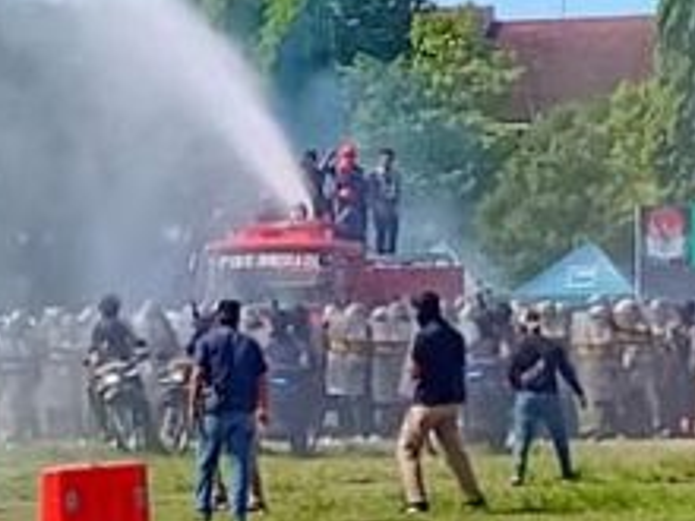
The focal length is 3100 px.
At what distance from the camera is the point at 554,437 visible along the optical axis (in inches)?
1088

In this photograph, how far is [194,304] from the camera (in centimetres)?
3741

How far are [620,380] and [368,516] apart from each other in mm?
14340

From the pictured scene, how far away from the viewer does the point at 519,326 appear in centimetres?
3368

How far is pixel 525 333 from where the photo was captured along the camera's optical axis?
29012mm

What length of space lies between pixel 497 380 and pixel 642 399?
12.9 ft

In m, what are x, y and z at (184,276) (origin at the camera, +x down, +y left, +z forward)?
(0.21, 2.22, 42.34)

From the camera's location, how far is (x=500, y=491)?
26415 millimetres

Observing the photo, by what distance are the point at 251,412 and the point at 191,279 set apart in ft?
53.9

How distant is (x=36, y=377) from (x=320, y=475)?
8970 millimetres

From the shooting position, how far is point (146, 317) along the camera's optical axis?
120ft

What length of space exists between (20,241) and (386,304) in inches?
987

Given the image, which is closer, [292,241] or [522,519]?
[522,519]

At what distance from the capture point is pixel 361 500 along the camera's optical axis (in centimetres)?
2572

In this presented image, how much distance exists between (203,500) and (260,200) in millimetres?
16216

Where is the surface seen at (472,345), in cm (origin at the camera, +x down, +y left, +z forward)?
(97, -142, 3552)

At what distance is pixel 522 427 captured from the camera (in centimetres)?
2762

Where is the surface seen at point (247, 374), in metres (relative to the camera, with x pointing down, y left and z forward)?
(0.87, 0.76, 23.67)

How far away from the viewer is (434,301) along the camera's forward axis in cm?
2452

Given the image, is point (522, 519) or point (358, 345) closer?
point (522, 519)
